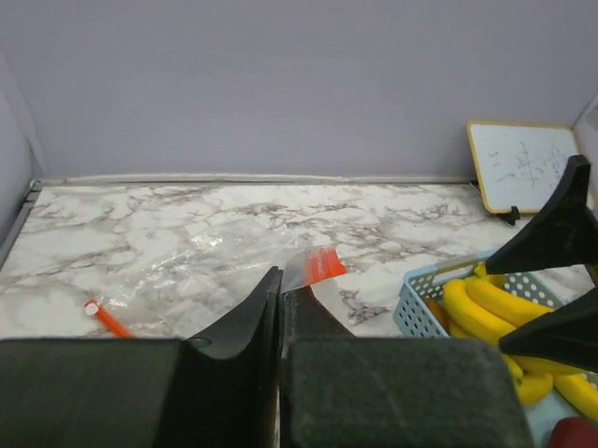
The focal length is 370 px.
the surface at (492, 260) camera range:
33.7 centimetres
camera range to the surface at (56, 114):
61.7 centimetres
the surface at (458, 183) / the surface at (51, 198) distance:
84.0 centimetres
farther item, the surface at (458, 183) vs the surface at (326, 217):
the surface at (458, 183)
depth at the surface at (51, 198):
62.9 centimetres
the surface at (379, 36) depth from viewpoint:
63.7 centimetres
